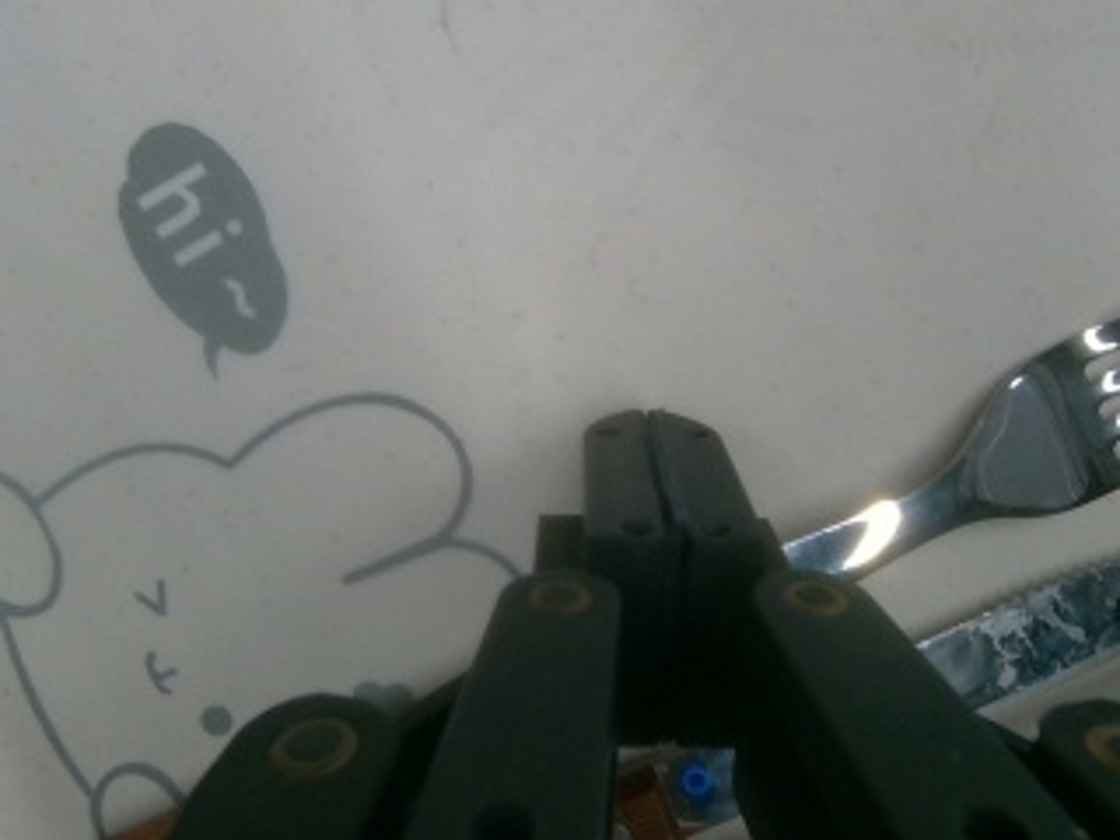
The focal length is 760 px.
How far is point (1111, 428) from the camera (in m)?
0.113
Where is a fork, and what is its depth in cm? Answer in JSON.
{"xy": [1037, 463], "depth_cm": 11.3}
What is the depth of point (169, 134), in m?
0.101
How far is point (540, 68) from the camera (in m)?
0.103
